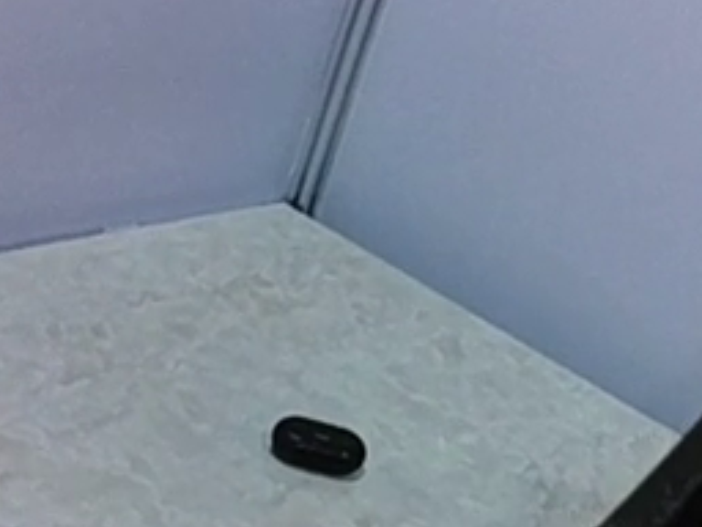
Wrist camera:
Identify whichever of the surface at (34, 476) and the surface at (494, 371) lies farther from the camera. surface at (494, 371)
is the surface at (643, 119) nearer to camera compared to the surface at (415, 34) Yes.
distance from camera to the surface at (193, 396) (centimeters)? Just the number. 68.0
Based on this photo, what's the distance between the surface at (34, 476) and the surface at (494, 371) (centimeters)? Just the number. 44.9
